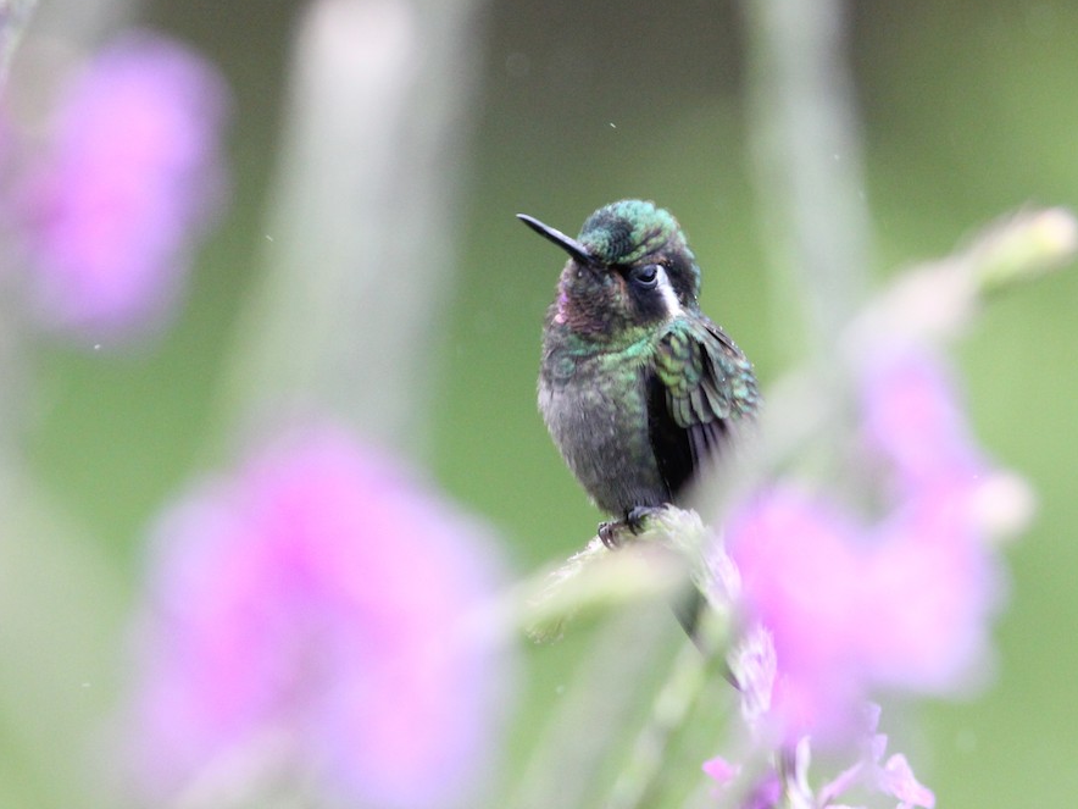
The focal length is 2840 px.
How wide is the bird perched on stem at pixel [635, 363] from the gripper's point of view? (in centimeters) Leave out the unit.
3.0
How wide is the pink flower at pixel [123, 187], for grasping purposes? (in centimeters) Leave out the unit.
2.4
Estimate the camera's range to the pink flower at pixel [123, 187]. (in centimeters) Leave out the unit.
40.4
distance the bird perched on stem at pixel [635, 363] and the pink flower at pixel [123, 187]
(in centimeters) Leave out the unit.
7.8
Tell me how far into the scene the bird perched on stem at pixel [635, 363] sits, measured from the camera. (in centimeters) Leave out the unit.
41.8
